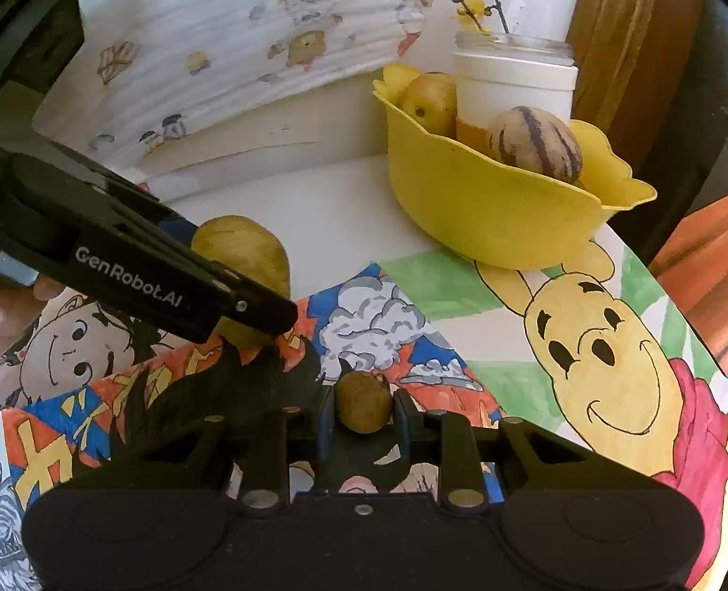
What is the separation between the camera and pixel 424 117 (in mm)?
226

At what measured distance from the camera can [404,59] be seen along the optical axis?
243 mm

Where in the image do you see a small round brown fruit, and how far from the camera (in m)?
[363,402], 0.146 m

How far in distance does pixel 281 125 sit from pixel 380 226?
12.1cm

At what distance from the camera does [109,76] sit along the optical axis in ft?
0.449

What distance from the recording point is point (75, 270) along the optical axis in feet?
0.227

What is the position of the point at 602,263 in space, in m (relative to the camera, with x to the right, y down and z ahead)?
(0.216, -0.032, 0.263)

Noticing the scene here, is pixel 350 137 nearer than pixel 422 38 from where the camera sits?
No

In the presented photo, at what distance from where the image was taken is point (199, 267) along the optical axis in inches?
3.98

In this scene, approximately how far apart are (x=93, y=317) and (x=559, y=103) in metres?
0.311

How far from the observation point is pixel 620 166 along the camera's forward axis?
209 mm

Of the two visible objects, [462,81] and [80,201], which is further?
[462,81]

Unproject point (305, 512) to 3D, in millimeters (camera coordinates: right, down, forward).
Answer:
(-10, 37, 51)

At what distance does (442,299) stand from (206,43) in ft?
0.743

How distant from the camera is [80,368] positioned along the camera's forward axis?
15.1 cm

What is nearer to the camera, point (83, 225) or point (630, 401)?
point (83, 225)

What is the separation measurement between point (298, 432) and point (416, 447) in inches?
1.31

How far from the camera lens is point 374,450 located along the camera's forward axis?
0.151 metres
